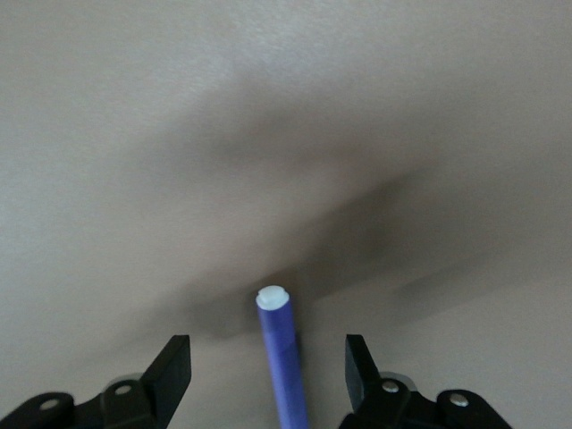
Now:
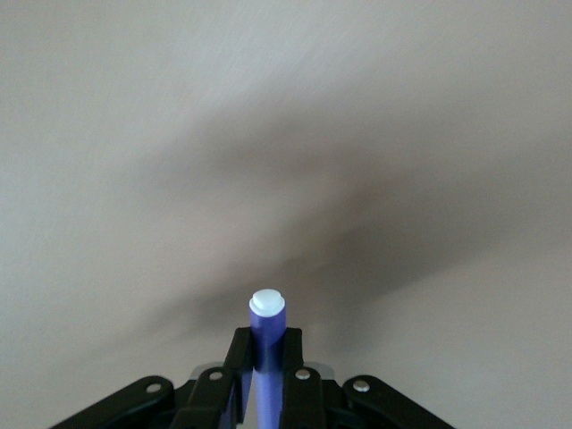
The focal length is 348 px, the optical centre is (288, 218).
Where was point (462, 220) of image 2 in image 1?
[544, 189]
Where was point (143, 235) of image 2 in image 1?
[169, 205]
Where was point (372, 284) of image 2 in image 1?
[431, 264]
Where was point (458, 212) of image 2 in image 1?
[539, 179]
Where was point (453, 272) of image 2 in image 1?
[528, 251]
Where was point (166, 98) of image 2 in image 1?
[199, 40]
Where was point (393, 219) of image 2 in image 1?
[461, 187]
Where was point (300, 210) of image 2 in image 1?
[353, 176]
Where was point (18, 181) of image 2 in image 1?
[27, 141]
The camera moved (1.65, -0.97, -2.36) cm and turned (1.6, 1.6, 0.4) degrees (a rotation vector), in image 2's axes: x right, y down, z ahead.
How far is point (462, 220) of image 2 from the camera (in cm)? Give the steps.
In image 1: (544, 189)
Lens distortion: small
Corrected for the turn = (544, 189) rotated by (-1.6, -1.6, -0.4) degrees = (529, 198)
Disparity in x = 529 - 462 = 67 px
Pixels from centre = 529 - 288 = 241 px
Depth = (focal length × move right - pixels from centre × move ahead) / disparity = (348 × 1.65 - 241 × (-2.36)) / 67 = (574.2 - (-568.76)) / 67 = 1142.96 / 67 = 17.1 cm
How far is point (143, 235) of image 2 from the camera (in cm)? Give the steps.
In image 1: (169, 205)
Lens distortion: small
Corrected for the turn = (169, 205) rotated by (-1.6, -1.6, -0.4) degrees = (158, 216)
Disparity in y = 216 - 235 = -19 px
Pixels from centre = 216 - 218 = -2 px
Depth = (focal length × move down - pixels from centre × move ahead) / disparity = (348 × (-0.97) - (-2) × (-2.36)) / (-19) = (-337.56 - 4.72) / (-19) = -342.28 / (-19) = 18.0 cm
